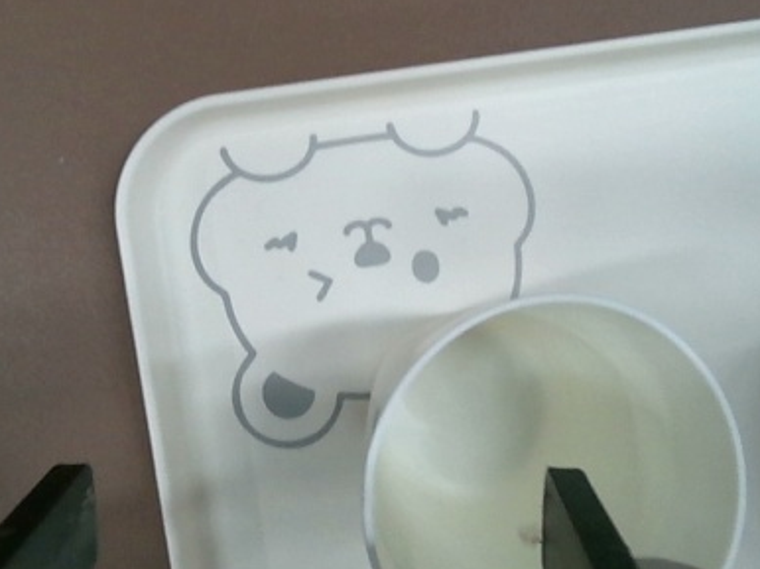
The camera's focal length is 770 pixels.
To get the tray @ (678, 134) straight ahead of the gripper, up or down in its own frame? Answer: Up.
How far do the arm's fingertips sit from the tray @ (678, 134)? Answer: 159 mm.
